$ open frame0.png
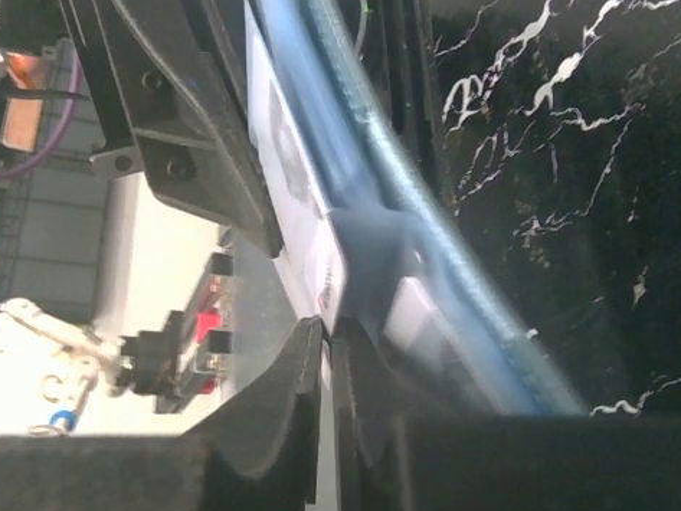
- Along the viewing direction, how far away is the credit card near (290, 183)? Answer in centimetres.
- 13.3 cm
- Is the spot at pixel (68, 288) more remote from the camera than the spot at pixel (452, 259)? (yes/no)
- Yes
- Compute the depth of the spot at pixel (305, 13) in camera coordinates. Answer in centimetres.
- 12.1 cm
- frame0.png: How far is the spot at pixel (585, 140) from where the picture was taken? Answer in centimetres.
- 23.2 cm
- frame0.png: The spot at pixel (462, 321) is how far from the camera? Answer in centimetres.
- 9.4 cm
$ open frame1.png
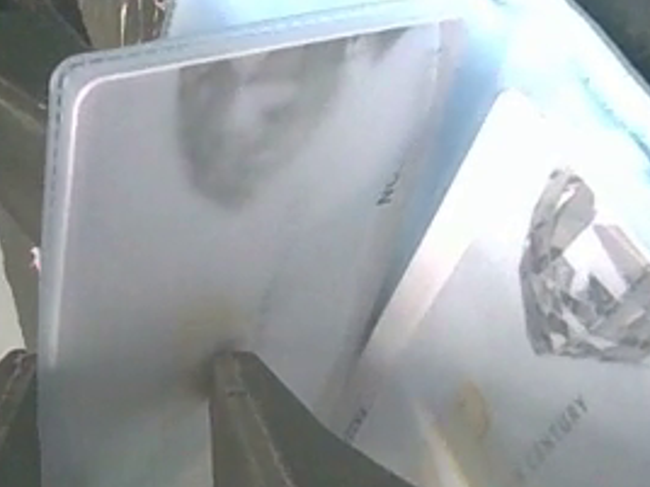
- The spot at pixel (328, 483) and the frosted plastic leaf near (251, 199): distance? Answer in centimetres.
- 4.7 cm
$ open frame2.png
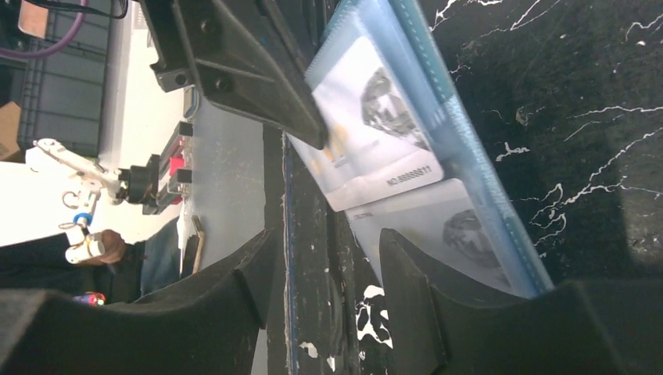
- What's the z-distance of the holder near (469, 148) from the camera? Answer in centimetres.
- 10.5 cm
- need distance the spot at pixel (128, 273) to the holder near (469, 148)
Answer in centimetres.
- 120.6 cm
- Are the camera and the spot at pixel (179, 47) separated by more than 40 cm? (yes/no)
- No
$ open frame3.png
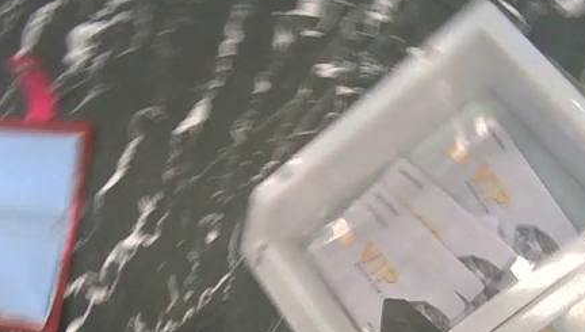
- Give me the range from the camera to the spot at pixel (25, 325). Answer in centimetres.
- 42.2 cm
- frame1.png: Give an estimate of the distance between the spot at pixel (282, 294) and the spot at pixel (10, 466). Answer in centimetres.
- 5.1 cm
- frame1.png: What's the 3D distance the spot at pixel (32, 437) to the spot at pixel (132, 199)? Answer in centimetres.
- 3.1 cm
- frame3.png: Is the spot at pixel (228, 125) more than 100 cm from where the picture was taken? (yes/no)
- No
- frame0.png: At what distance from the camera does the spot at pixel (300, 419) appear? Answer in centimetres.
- 8.4 cm
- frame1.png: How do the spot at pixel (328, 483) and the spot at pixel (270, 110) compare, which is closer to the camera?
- The spot at pixel (328, 483)
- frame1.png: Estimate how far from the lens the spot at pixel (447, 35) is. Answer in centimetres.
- 13.8 cm
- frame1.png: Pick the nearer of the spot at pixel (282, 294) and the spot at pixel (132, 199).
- The spot at pixel (132, 199)
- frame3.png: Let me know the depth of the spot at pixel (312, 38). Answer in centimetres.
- 39.5 cm
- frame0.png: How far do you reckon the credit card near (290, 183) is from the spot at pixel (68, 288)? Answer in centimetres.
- 228.5 cm
